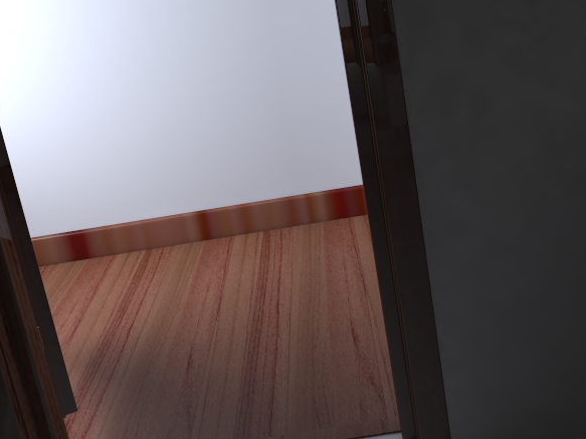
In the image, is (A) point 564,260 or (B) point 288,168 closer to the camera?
(A) point 564,260

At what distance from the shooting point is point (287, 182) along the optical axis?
321 centimetres

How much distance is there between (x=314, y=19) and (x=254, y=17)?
0.66ft

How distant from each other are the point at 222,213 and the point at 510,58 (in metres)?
1.86

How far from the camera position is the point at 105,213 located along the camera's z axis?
326cm

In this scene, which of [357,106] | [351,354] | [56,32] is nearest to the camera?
[357,106]

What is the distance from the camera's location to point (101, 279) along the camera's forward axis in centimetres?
305

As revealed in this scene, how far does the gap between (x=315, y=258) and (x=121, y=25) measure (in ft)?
3.40

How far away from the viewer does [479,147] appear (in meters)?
1.54

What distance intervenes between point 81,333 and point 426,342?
1.32 meters

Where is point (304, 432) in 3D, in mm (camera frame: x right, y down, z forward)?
(24, 454, 1915)

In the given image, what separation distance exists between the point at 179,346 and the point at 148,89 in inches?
41.8

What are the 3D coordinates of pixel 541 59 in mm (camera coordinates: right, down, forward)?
(423, -272, 1495)

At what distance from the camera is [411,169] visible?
156 cm

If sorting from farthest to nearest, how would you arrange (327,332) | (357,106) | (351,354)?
(327,332), (351,354), (357,106)

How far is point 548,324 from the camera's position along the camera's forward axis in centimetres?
165

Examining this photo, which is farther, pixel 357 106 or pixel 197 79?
pixel 197 79

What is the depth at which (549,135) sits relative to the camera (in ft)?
5.04

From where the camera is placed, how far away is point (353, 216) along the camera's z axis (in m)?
3.23

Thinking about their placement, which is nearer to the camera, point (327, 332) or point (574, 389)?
point (574, 389)

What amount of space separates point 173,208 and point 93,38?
2.15ft

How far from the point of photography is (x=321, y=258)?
288cm

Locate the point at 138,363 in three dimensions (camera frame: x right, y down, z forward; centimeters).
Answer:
(-41, 38, 238)
